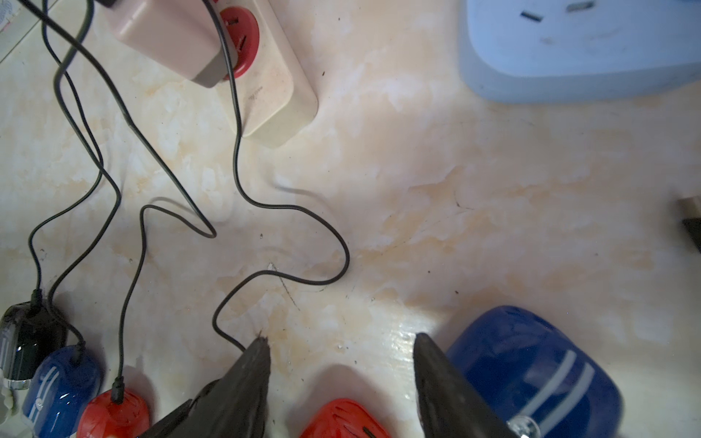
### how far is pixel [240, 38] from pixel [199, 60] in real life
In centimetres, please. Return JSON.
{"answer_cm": 3.1}

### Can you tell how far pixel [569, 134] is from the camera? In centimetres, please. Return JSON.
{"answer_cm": 11.3}

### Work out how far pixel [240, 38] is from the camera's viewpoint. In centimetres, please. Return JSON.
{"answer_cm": 13.6}

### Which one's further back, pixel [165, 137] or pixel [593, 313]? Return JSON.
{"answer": "pixel [165, 137]"}

